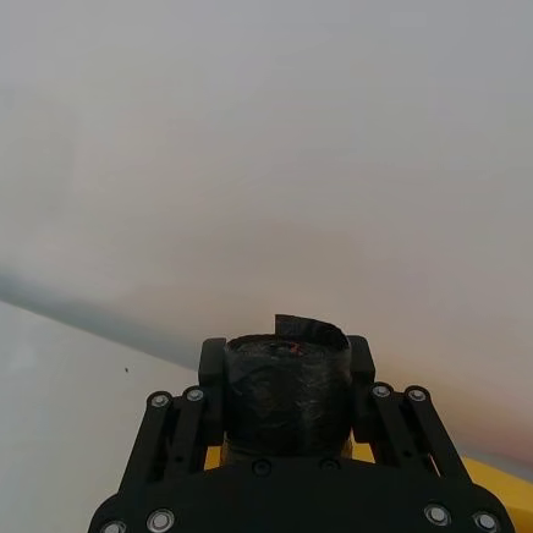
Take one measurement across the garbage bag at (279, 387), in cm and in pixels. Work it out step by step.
Physical size: about 4.1 cm
Opposite edges: (226, 389), (350, 386)
Size in the image = sqrt((350 - 226)^2 + (389 - 386)^2) = 124 px
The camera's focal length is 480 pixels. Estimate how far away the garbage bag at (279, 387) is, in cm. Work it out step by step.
Distance from the camera = focal length * physical size / size in the image = 480 * 4.1 / 124 = 15.9 cm
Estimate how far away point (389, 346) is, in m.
0.226
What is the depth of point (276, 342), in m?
0.165
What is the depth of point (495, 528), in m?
0.100
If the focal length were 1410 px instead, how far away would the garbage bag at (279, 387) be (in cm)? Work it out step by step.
Distance from the camera = focal length * physical size / size in the image = 1410 * 4.1 / 124 = 46.6 cm
